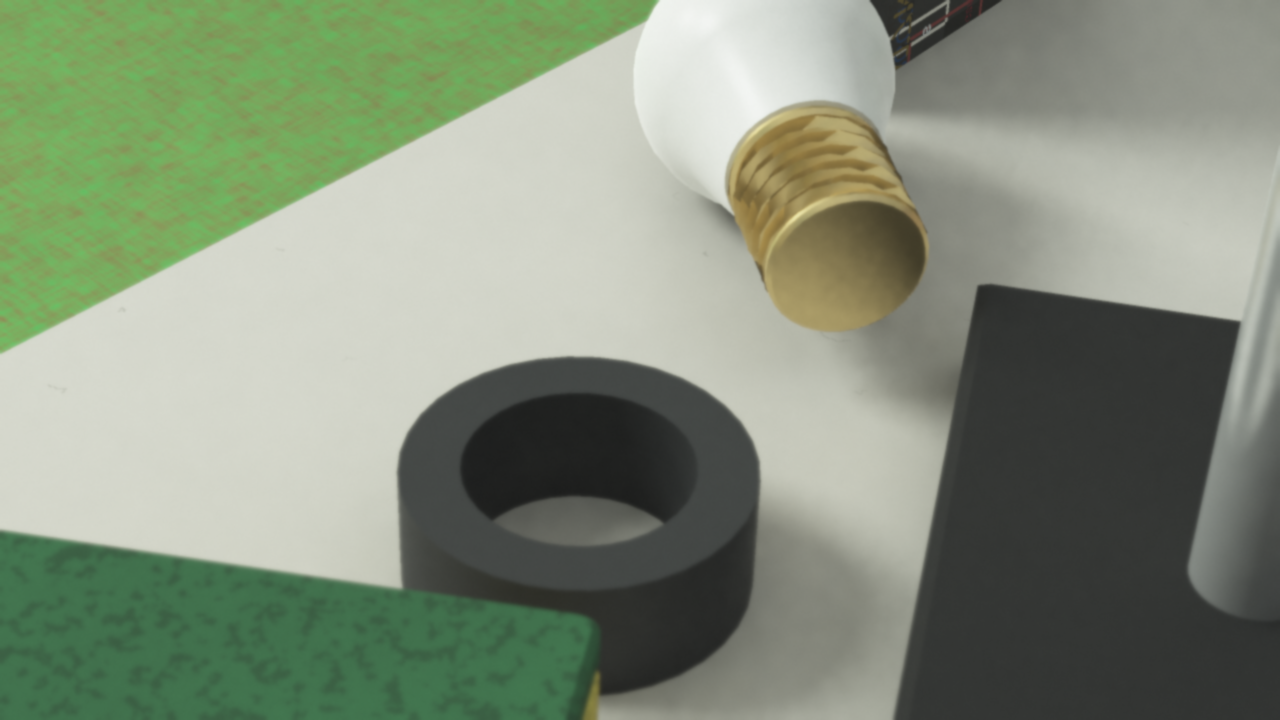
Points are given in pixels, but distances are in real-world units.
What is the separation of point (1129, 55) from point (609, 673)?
0.635ft

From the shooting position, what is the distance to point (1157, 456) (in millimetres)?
345

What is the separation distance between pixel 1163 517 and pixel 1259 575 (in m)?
0.022

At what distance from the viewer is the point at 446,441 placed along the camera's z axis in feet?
1.113

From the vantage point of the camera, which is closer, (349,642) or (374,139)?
(349,642)

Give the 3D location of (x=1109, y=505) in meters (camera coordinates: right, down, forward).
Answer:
(0.063, 0.020, 0.337)

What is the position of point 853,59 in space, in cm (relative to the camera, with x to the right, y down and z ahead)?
(3.4, -4.7, 39.3)

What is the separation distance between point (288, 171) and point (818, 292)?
1.373m

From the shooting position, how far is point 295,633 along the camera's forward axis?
283 millimetres

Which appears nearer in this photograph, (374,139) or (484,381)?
(484,381)

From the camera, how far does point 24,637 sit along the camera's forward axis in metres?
0.281

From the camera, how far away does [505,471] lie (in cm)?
35.2

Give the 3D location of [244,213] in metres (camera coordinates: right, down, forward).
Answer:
(-0.264, -0.098, 1.671)

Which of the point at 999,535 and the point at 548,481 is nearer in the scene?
the point at 999,535

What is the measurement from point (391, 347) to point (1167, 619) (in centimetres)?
13.0

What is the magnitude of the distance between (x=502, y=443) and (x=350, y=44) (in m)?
1.534

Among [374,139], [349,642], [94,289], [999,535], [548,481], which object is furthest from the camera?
[374,139]

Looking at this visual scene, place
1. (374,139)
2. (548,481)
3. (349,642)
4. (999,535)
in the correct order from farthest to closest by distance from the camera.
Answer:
(374,139) > (548,481) > (999,535) > (349,642)

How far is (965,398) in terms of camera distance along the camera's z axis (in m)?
0.355

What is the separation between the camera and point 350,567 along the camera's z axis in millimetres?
347

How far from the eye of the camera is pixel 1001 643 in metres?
0.315

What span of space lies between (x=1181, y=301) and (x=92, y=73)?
1498mm

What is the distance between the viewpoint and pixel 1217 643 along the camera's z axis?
31.6 centimetres
